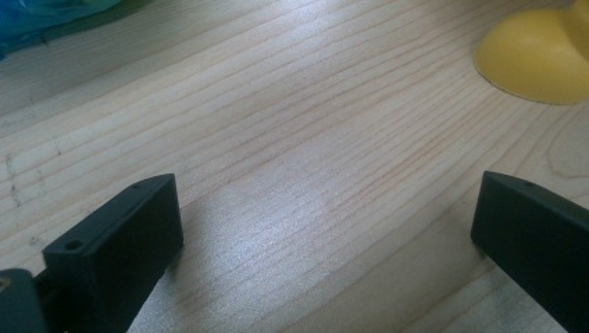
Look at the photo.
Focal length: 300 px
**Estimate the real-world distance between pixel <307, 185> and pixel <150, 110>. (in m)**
Approximately 0.068 m.

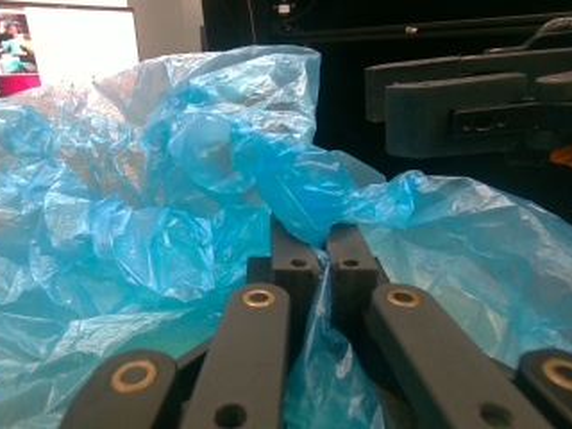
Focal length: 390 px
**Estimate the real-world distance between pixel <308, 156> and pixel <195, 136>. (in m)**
Approximately 0.058 m.

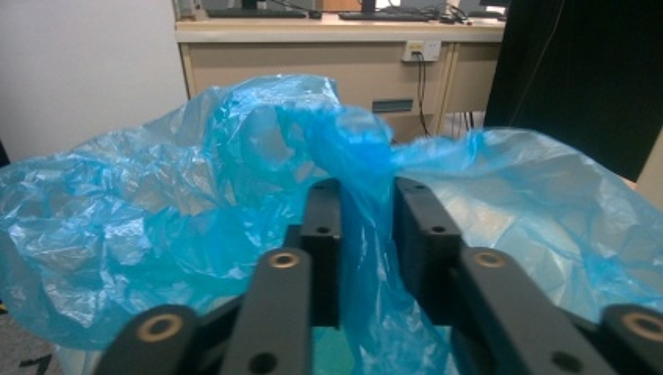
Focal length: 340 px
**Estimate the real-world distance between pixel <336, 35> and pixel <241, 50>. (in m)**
Approximately 0.381 m.

